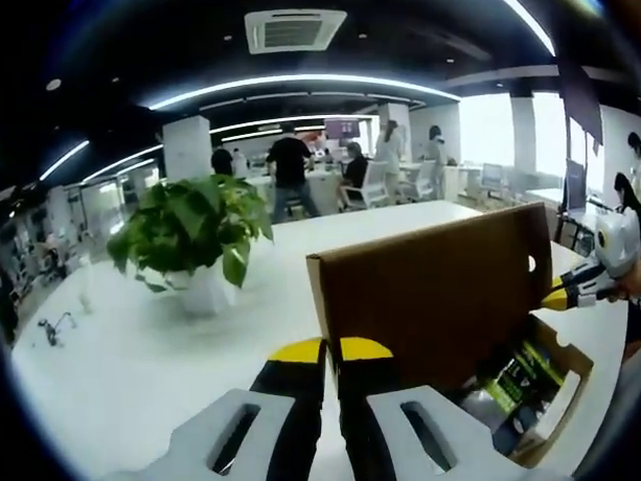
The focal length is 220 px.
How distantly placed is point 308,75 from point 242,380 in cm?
435.1

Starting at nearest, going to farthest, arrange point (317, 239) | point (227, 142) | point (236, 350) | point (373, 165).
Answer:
1. point (236, 350)
2. point (317, 239)
3. point (373, 165)
4. point (227, 142)

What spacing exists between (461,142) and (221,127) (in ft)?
21.227

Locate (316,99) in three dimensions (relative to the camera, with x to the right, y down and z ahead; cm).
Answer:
(-15.4, -377.7, 510.2)

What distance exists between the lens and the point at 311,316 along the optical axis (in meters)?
0.418

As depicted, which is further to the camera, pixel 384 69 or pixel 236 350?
pixel 384 69

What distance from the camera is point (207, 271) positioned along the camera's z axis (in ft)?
1.266

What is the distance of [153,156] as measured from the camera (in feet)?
13.585

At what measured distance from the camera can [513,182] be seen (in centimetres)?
304.4

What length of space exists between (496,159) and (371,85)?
3416 millimetres

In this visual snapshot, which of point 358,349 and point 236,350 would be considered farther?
point 236,350

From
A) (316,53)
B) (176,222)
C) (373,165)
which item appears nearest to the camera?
(176,222)

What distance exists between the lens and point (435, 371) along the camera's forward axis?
147 mm

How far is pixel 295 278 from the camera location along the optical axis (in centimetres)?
55.7

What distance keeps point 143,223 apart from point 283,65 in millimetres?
4085

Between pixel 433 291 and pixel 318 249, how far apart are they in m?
0.567

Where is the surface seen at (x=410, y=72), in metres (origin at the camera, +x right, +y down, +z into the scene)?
(1.858, -3.572, 3.407)

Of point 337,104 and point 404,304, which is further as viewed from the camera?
point 337,104

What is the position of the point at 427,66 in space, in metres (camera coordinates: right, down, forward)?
(2.146, -3.605, 3.104)

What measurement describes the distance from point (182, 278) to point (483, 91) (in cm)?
609.0

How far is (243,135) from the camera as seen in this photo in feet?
17.942

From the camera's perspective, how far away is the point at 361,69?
338.7 centimetres

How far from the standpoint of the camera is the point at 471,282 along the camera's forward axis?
6.11 inches
